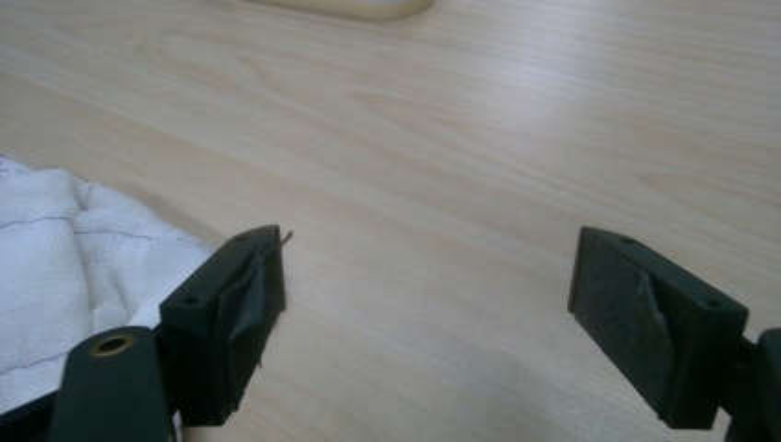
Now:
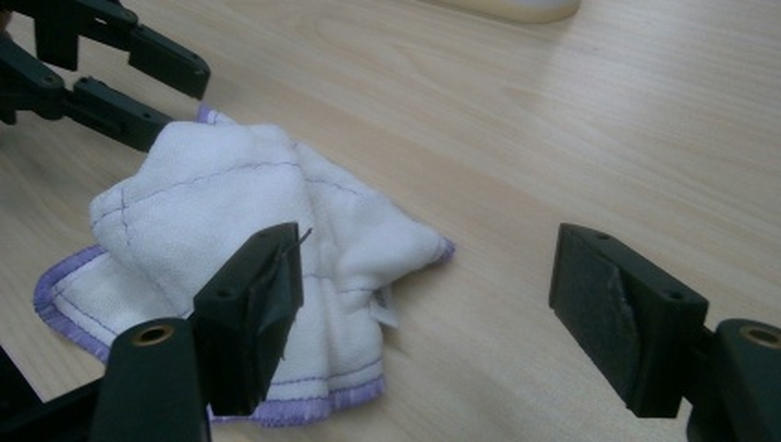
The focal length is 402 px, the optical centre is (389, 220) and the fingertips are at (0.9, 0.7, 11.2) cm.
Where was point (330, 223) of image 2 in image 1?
[115, 280]
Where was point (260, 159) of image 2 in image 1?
[8, 218]
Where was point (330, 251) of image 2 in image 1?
[114, 314]
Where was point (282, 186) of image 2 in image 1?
[34, 248]
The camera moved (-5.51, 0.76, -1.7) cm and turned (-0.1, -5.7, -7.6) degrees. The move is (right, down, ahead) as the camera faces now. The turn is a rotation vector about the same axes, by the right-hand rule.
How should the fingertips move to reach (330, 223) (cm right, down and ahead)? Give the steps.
In image 1: (115, 280)
Lens distortion: small
With the camera's turn undone = (115, 280) rotated by (0.1, 5.7, 7.6) degrees = (165, 244)
Disparity in x = 165 - 330 = -165 px
Pixels from centre = 165 - 389 = -224 px
Depth = (focal length · move right - pixels from centre · move ahead) / disparity = (402 · (-5.51) - (-224) · (-1.7)) / (-165) = (-2215.02 - 380.8) / (-165) = -2595.82 / (-165) = 15.7 cm
Right of the camera = (x - centre x) · depth / focal length = (330 - 389) · 15.7 / 402 = -2.3 cm
Down from the camera = (y - centre y) · depth / focal length = (223 - 220) · 15.7 / 402 = 0.1 cm
From the fingertips = (right, down, depth) - fingertips = (-2.3, 0.1, 15.7) - (0.9, 0.7, 11.2) = (-3.2, -0.6, 4.5) cm
Between the fingers? no
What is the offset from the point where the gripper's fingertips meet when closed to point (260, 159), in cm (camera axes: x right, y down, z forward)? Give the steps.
In image 1: (8, 218)
Lens distortion: small
With the camera's turn undone = (8, 218) rotated by (0.1, 5.7, 7.6) degrees = (81, 174)
Disparity in x = 81 - 260 = -179 px
Pixels from centre = 81 - 389 = -308 px
Depth = (focal length · move right - pixels from centre · move ahead) / disparity = (402 · (-5.51) - (-308) · (-1.7)) / (-179) = (-2215.02 - 523.6) / (-179) = -2738.62 / (-179) = 15.3 cm
Right of the camera = (x - centre x) · depth / focal length = (260 - 389) · 15.3 / 402 = -4.9 cm
Down from the camera = (y - centre y) · depth / focal length = (159 - 220) · 15.3 / 402 = -2.3 cm
From the fingertips = (right, down, depth) - fingertips = (-4.9, -2.3, 15.3) - (0.9, 0.7, 11.2) = (-5.8, -3.0, 4.1) cm
Between the fingers? no
